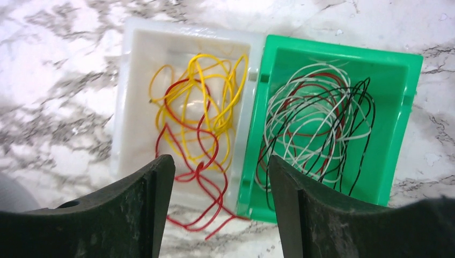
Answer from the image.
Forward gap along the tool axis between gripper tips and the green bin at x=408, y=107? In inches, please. Something like 1.7 in.
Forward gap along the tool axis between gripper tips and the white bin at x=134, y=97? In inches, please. Something like 3.1 in.
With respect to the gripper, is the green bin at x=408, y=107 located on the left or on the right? Easy: right.
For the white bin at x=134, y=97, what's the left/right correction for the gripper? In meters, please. Best guess: 0.080 m left.
